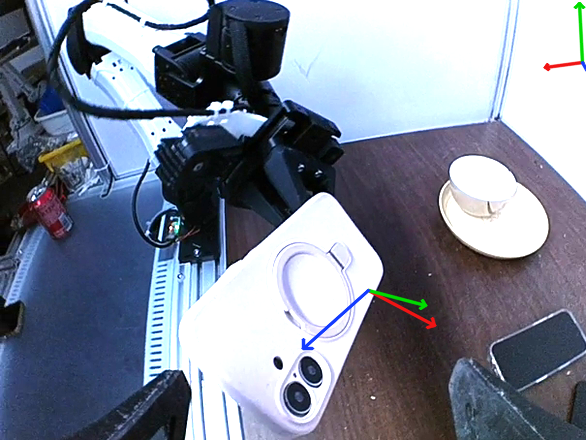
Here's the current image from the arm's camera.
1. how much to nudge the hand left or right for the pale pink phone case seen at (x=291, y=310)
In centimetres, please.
Looks like 1.3 cm to the left.
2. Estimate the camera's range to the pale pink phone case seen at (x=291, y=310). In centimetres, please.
Roughly 15.6 cm.
